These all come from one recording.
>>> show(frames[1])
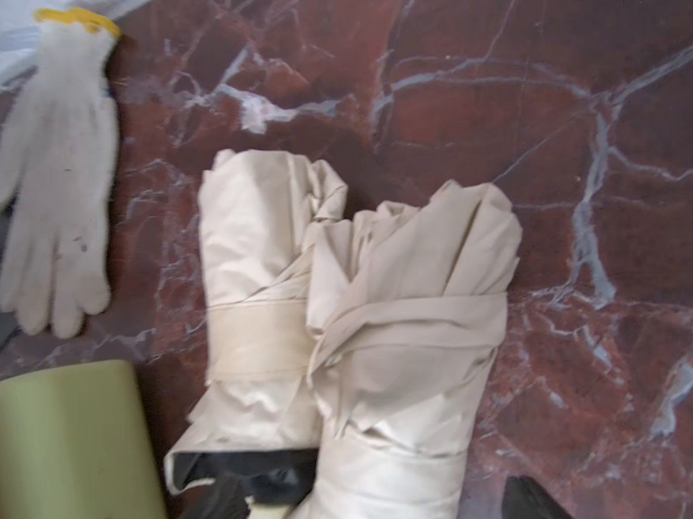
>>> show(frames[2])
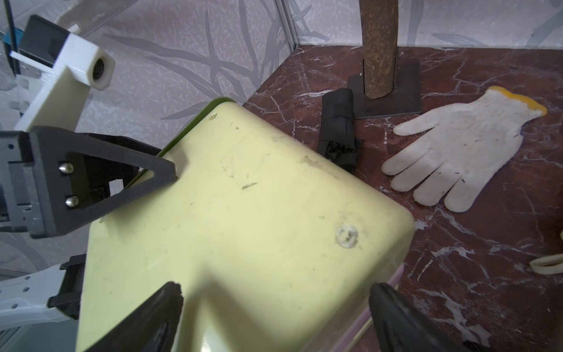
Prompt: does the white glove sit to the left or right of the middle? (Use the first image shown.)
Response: Left

